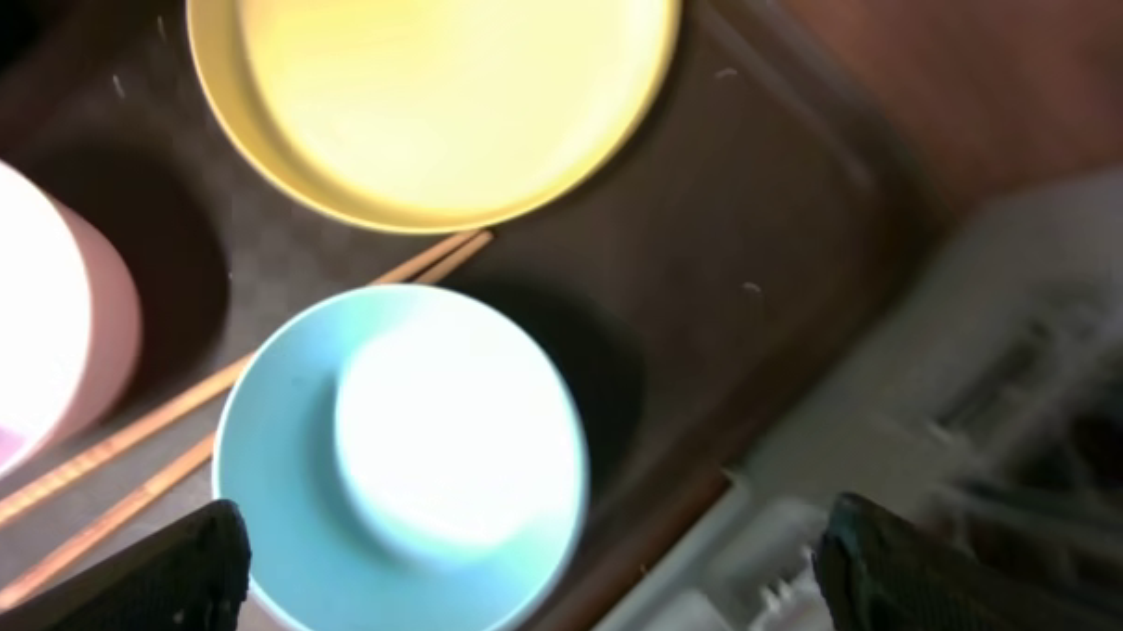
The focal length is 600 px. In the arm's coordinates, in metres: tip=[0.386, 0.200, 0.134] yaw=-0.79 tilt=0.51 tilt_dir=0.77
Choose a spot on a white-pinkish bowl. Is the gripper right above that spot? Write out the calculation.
White-pinkish bowl: pixel (36, 294)
Spot straight below the gripper: (521, 455)
Gap right in the picture ≈ -0.188 m
Gap up in the picture ≈ 0.058 m
Picture right, in the arm's axes = (cos(yaw), sin(yaw)) = (cos(-0.79), sin(-0.79)) = (0.704, -0.710)
Picture up, in the arm's axes = (-sin(yaw), cos(yaw)) = (0.710, 0.704)
Move = gap right * picture right + gap up * picture up = -0.188 * (0.704, -0.710) + 0.058 * (0.710, 0.704) = (-0.091, 0.174) m
Target = tip + move = (0.386, 0.200) + (-0.091, 0.174) = (0.295, 0.374) m
Distance to move = sqrt((-0.091)^2 + 0.174^2) = 0.196 m
Lined up (within 0.02 m)? 0.196 >= 0.02, so no
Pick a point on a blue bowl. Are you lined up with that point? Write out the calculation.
Blue bowl: pixel (383, 611)
Spot straight below the gripper: (521, 455)
Gap right in the picture ≈ -0.047 m
Gap up in the picture ≈ -0.053 m
Picture right, in the arm's axes = (cos(yaw), sin(yaw)) = (cos(-0.79), sin(-0.79)) = (0.704, -0.710)
Picture up, in the arm's axes = (-sin(yaw), cos(yaw)) = (0.710, 0.704)
Move = gap right * picture right + gap up * picture up = -0.047 * (0.704, -0.710) + (-0.053) * (0.710, 0.704) = (-0.071, -0.004) m
Target = tip + move = (0.386, 0.200) + (-0.071, -0.004) = (0.315, 0.196) m
Distance to move = sqrt((-0.071)^2 + (-0.004)^2) = 0.071 m
Lined up (within 0.02 m)? 0.071 >= 0.02, so no
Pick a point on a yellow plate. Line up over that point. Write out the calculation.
Yellow plate: pixel (424, 112)
Spot straight below the gripper: (521, 455)
Gap right in the picture ≈ -0.039 m
Gap up in the picture ≈ 0.132 m
Picture right, in the arm's axes = (cos(yaw), sin(yaw)) = (cos(-0.79), sin(-0.79)) = (0.704, -0.710)
Picture up, in the arm's axes = (-sin(yaw), cos(yaw)) = (0.710, 0.704)
Move = gap right * picture right + gap up * picture up = -0.039 * (0.704, -0.710) + 0.132 * (0.710, 0.704) = (0.066, 0.121) m
Target = tip + move = (0.386, 0.200) + (0.066, 0.121) = (0.452, 0.321) m
Distance to move = sqrt(0.066^2 + 0.121^2) = 0.138 m
Lined up before moving (within 0.02 m)? 0.138 >= 0.02, so no
